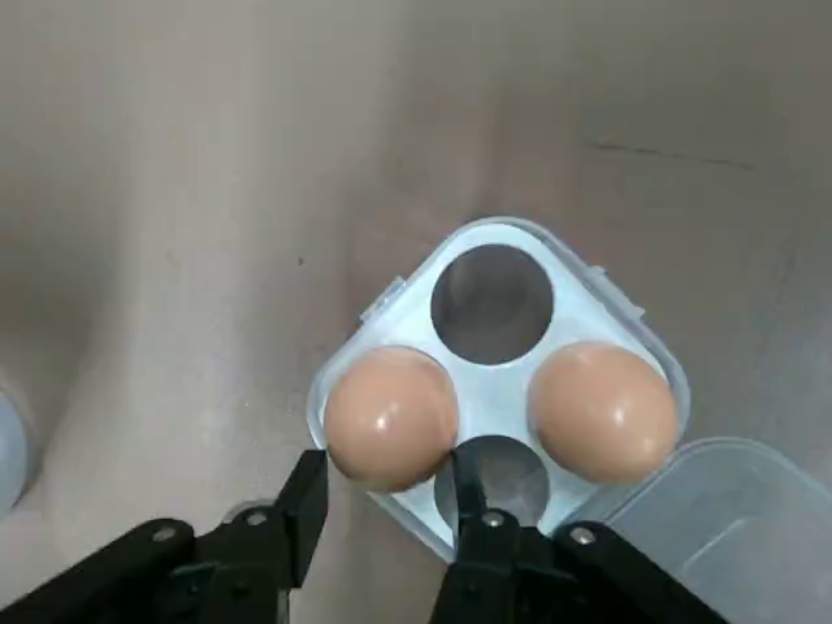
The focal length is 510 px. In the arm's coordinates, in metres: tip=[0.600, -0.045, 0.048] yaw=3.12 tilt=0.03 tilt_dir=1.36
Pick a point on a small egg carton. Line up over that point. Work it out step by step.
Small egg carton: pixel (503, 295)
Going straight down, the gripper lands at: (391, 482)
Offset right in the picture ≈ 0.040 m
Offset up in the picture ≈ 0.053 m
Picture right, in the arm's axes = (cos(yaw), sin(yaw)) = (cos(3.12), sin(3.12)) = (-1.000, 0.022)
Picture up, in the arm's axes = (-sin(yaw), cos(yaw)) = (-0.022, -1.000)
Move = offset right × picture right + offset up × picture up = 0.040 × (-1.000, 0.022) + 0.053 × (-0.022, -1.000) = (-0.041, -0.052) m
New position = tip + move = (0.600, -0.045) + (-0.041, -0.052) = (0.559, -0.097) m
Length of the move = √((-0.041)² + (-0.052)²) = 0.066 m
Lined up before moving (within 0.02 m)? 0.066 ≥ 0.02, so no
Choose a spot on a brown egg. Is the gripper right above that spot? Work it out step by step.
Brown egg: pixel (391, 423)
Going straight down, the gripper lands at: (391, 482)
Offset right in the picture ≈ 0.001 m
Offset up in the picture ≈ 0.024 m
Picture right, in the arm's axes = (cos(yaw), sin(yaw)) = (cos(3.12), sin(3.12)) = (-1.000, 0.022)
Picture up, in the arm's axes = (-sin(yaw), cos(yaw)) = (-0.022, -1.000)
Move = offset right × picture right + offset up × picture up = 0.001 × (-1.000, 0.022) + 0.024 × (-0.022, -1.000) = (-0.002, -0.024) m
New position = tip + move = (0.600, -0.045) + (-0.002, -0.024) = (0.598, -0.069) m
Length of the move = √((-0.002)² + (-0.024)²) = 0.024 m
Lined up (within 0.02 m)? 0.024 ≥ 0.02, so no
